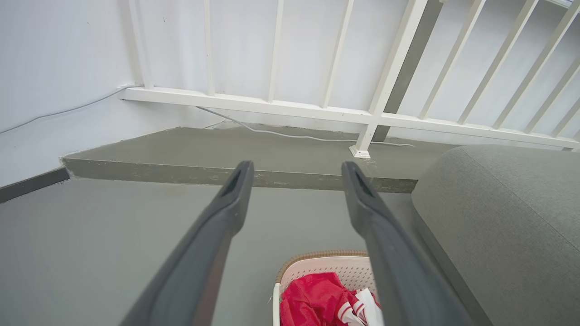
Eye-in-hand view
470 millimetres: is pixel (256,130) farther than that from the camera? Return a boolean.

True

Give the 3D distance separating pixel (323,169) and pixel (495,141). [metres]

0.783 metres

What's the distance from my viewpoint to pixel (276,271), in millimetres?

546 millimetres

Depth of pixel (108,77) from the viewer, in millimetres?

623 millimetres

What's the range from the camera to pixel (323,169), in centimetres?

79.4 centimetres

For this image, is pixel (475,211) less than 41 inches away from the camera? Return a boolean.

True

